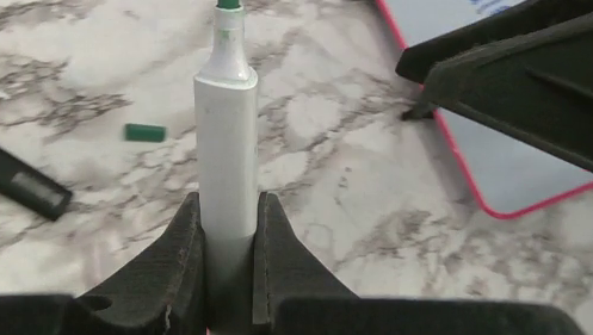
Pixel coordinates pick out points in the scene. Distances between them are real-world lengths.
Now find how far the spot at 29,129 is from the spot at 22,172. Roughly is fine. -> approximately 4 cm
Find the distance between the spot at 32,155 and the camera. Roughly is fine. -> approximately 35 cm
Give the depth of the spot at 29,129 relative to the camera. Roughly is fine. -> approximately 35 cm
